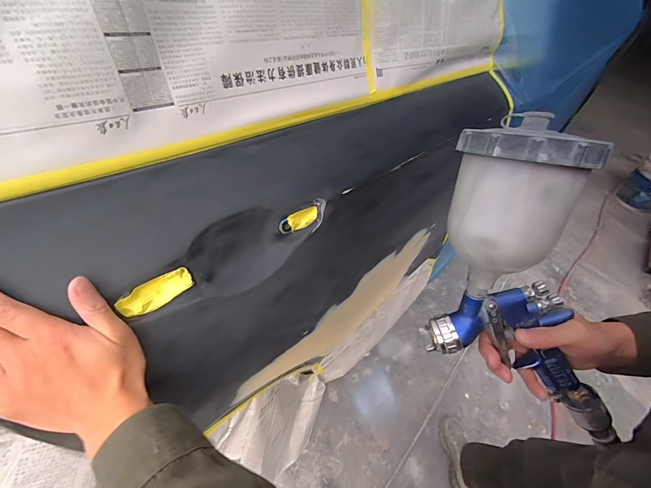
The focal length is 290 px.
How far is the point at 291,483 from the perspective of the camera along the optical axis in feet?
3.450

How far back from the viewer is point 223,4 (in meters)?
0.293

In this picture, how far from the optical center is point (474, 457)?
1.003 m

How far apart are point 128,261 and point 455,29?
650 millimetres

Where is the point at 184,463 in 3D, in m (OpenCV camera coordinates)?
(-0.110, 0.171, 0.227)

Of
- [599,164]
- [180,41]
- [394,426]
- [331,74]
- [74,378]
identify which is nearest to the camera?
[599,164]

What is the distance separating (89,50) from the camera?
233 millimetres

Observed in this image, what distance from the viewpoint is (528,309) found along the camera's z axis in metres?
0.297

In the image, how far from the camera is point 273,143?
0.369 metres

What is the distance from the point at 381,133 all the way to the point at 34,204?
0.430 m

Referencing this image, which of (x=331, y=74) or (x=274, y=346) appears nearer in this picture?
(x=331, y=74)

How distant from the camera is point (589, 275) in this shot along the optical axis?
5.799 feet

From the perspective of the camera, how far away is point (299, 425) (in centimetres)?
99.4

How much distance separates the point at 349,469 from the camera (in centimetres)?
108.8

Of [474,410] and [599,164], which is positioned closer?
[599,164]

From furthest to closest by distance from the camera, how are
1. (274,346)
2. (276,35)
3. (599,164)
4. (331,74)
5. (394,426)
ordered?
(394,426)
(274,346)
(331,74)
(276,35)
(599,164)

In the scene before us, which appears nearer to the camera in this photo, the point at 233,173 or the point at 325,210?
the point at 233,173

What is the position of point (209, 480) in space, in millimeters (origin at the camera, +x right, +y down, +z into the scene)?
(-89, 182, 224)

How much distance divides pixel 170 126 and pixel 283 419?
72.8 cm

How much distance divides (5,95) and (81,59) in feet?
0.193

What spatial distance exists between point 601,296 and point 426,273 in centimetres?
119.5

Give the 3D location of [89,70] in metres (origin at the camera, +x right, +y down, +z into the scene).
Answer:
(-0.192, -0.141, 0.237)

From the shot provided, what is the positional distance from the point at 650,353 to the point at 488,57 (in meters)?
0.656
